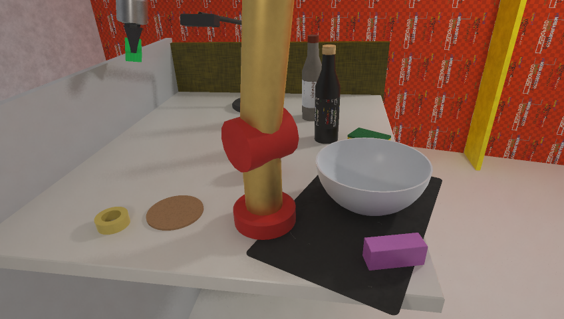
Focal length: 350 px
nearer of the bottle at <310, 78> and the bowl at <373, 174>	bowl
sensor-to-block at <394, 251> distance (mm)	486
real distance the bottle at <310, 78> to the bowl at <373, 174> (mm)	369
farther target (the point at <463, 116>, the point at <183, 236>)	point at <463, 116>
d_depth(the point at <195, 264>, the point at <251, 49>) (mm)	95
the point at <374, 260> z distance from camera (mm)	489
